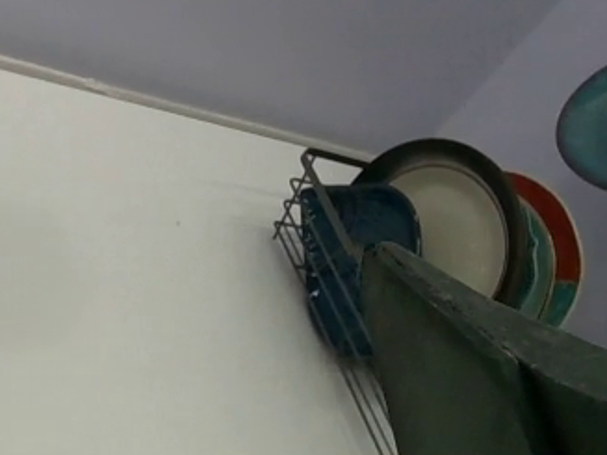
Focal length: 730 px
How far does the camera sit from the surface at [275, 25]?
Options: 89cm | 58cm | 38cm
89cm
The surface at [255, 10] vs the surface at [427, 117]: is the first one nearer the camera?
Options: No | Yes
Yes
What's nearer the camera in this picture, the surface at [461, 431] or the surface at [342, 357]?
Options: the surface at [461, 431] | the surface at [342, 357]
the surface at [461, 431]
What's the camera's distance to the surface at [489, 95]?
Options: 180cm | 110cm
110cm
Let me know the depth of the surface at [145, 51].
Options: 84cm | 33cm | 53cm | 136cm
84cm
